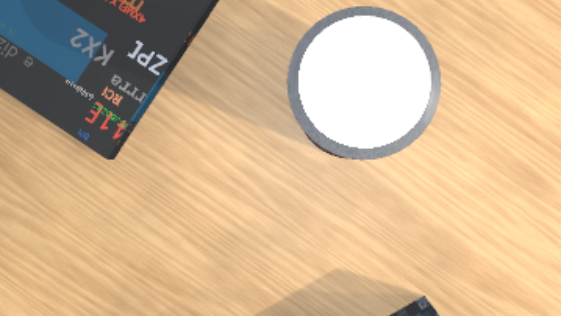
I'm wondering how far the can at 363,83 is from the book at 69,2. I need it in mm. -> 186 mm.
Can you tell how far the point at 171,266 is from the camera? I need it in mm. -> 431 mm.
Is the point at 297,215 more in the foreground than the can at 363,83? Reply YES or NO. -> NO.
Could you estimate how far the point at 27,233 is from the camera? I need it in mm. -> 435 mm.
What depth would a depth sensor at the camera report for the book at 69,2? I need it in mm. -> 418 mm.
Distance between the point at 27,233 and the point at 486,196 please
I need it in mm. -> 228 mm.
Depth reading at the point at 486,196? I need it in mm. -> 424 mm.
